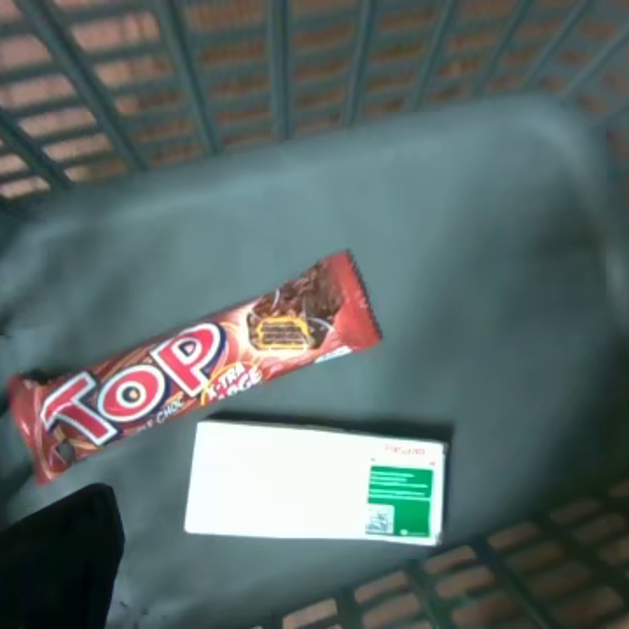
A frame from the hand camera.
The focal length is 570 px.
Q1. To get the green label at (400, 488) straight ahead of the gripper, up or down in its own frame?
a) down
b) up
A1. a) down

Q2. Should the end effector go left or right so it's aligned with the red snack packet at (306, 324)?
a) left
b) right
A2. a) left

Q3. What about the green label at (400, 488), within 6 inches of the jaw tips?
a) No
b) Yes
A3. a) No

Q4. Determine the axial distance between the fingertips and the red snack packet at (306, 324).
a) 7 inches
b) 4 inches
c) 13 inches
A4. a) 7 inches

